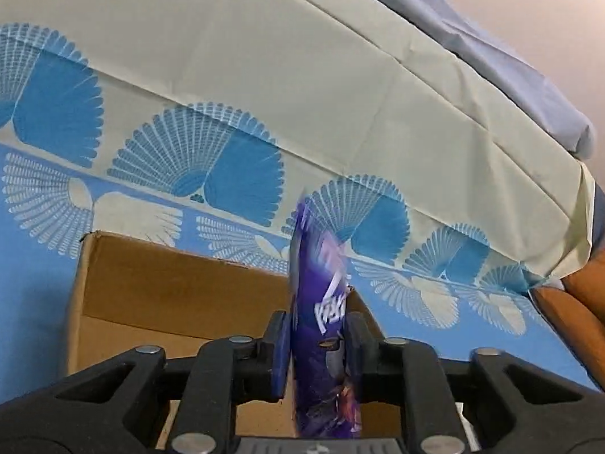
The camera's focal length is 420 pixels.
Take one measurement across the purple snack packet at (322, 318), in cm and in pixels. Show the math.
Actual size ≈ 1.8 cm
Endpoints: (291, 320), (344, 317)
Size in pixels = √((344 − 291)² + (320 − 317)²) = 53 px
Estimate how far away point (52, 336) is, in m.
0.331
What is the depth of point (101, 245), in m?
0.304
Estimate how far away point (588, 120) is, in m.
1.045
